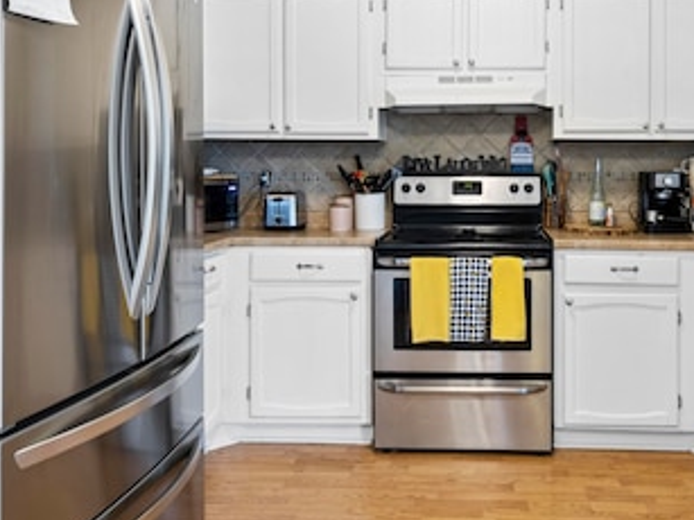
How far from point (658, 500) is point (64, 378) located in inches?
83.3

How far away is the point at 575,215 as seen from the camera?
3.72m

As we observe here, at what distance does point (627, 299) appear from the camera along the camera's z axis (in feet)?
10.2

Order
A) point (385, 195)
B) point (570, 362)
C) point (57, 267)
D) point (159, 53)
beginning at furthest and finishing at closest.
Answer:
1. point (385, 195)
2. point (570, 362)
3. point (159, 53)
4. point (57, 267)

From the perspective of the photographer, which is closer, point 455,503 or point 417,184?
point 455,503

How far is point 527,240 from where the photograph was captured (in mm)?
3278

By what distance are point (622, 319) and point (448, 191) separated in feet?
3.41

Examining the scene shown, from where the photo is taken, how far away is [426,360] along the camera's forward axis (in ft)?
10.7

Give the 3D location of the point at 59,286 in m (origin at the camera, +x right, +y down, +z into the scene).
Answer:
(-0.57, 0.04, 1.63)

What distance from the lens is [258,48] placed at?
3.67 metres

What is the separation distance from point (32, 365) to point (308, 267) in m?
1.85

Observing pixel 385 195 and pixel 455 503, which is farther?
pixel 385 195

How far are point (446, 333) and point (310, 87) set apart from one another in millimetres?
1386

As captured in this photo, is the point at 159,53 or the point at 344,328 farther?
the point at 344,328

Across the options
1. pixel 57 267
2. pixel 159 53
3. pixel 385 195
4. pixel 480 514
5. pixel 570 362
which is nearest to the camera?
pixel 57 267

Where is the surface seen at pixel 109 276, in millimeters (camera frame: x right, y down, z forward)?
(-523, 30, 1792)

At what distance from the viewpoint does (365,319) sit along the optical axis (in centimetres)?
334

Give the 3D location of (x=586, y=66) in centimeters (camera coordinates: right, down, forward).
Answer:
(115, -93, 334)

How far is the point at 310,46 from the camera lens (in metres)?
3.61

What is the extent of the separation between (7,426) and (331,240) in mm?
1939

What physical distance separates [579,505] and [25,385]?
197cm

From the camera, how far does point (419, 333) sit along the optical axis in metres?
3.20

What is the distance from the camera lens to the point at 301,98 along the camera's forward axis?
12.0ft
